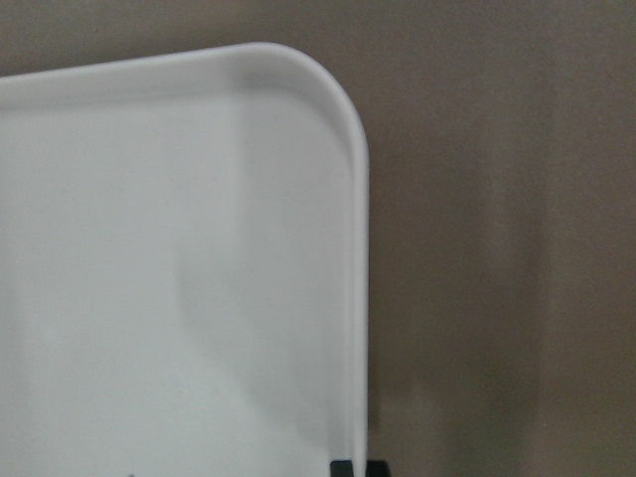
the point at <293, 296> z-depth (m) = 0.165
camera range to the point at <283, 388> (m) = 0.170
the point at <54, 286> depth estimate (m) = 0.199
the point at <356, 119> distance from lens (m) = 0.159
the point at <515, 50> distance from lens (m) = 0.144
